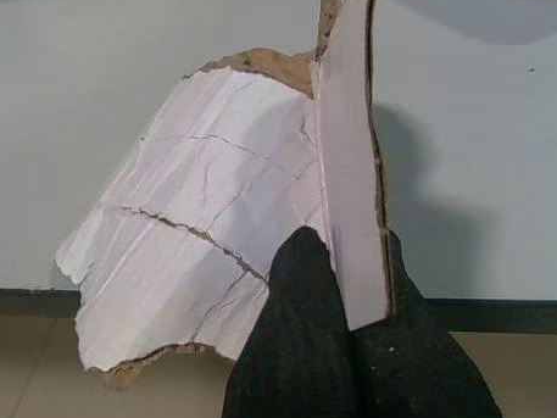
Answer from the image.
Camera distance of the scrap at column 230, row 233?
about 11.2 centimetres

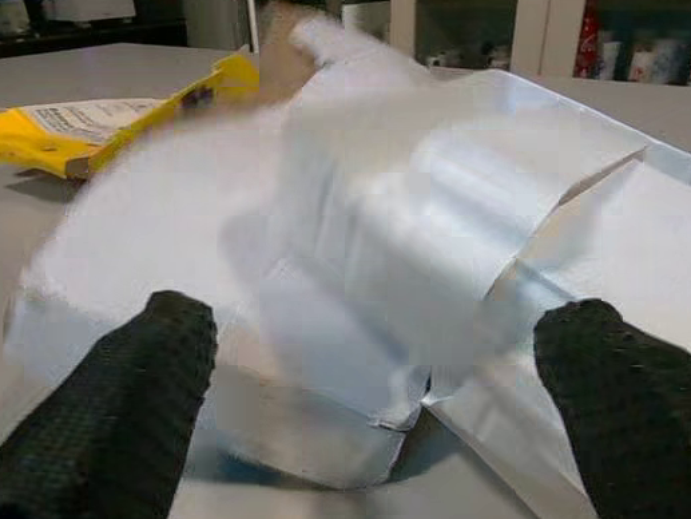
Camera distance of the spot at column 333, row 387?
about 12.6 centimetres

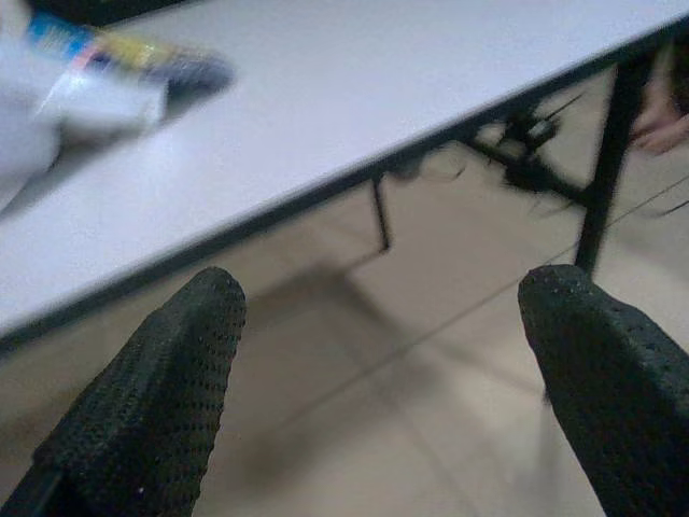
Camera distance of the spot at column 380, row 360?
about 99.2 centimetres

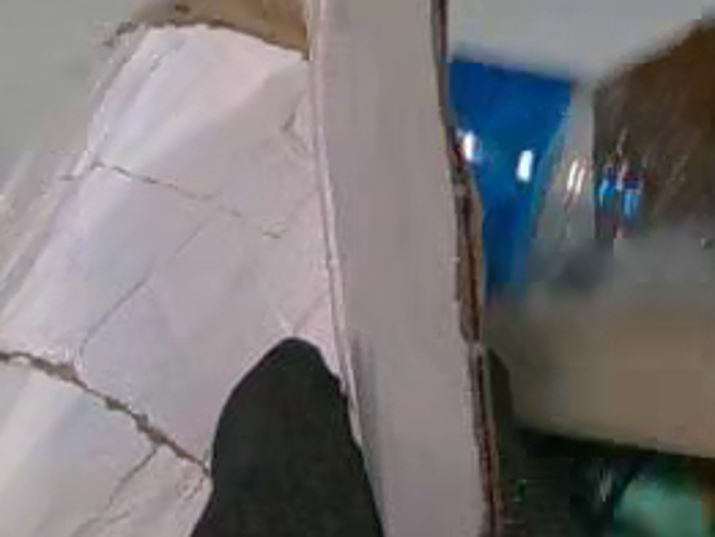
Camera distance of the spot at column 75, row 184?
about 13.5 centimetres

